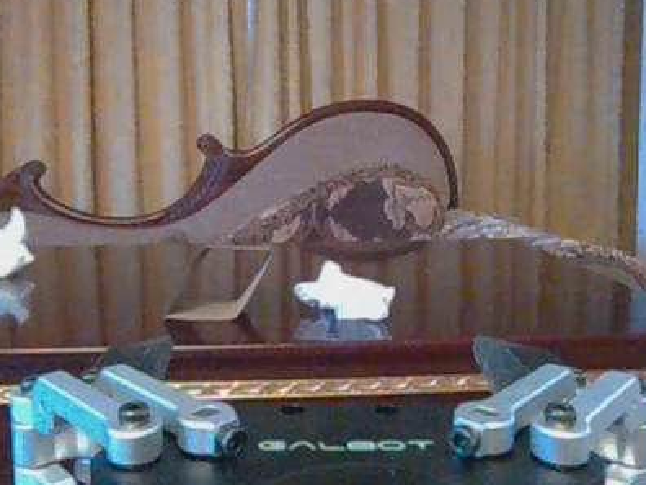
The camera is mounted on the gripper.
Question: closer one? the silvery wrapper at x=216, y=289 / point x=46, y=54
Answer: The silvery wrapper at x=216, y=289

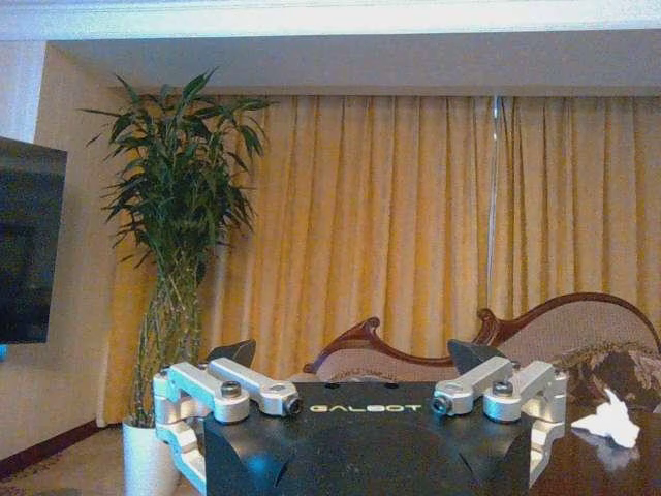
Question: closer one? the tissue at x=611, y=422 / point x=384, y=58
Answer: The tissue at x=611, y=422

